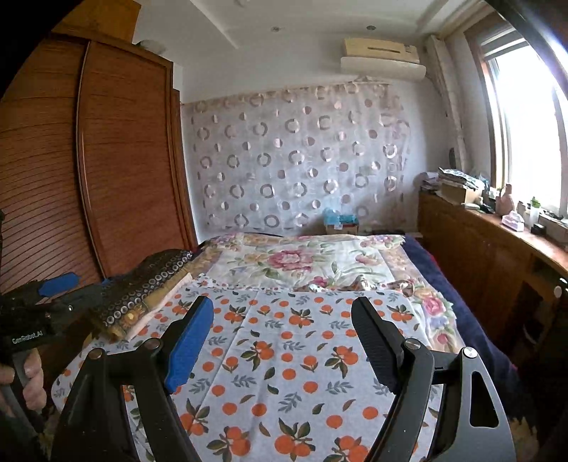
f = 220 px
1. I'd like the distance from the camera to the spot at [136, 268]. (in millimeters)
468 mm
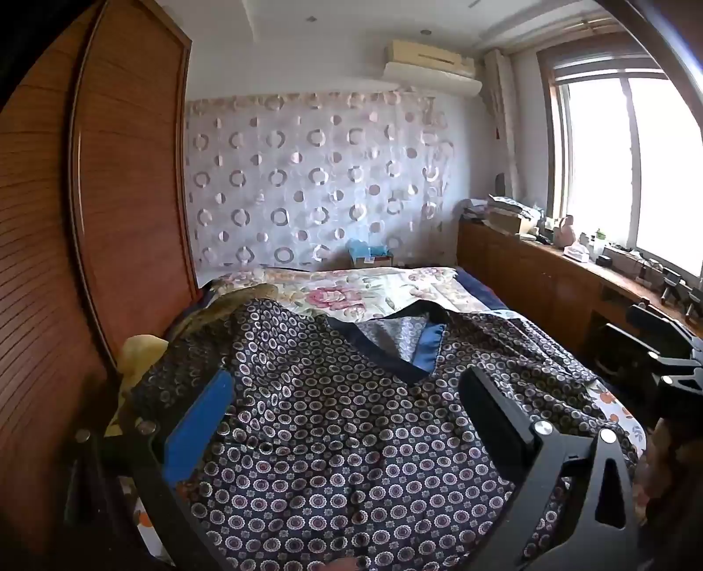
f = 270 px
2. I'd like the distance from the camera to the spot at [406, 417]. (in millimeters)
293 mm
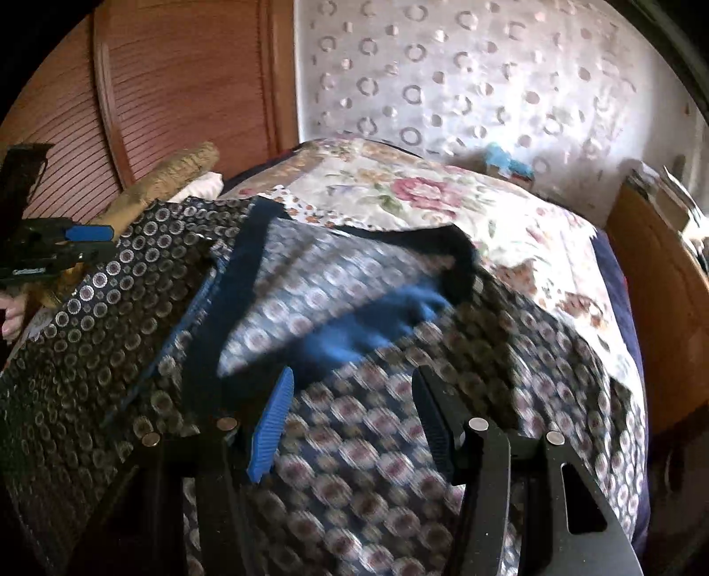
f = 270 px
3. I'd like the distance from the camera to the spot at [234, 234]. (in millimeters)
239 mm
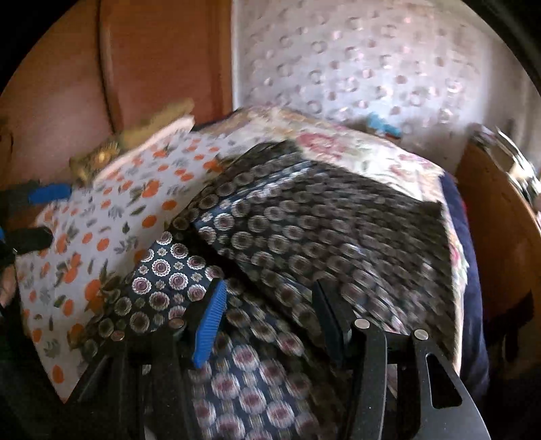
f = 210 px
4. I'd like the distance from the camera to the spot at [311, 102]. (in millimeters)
1685 mm
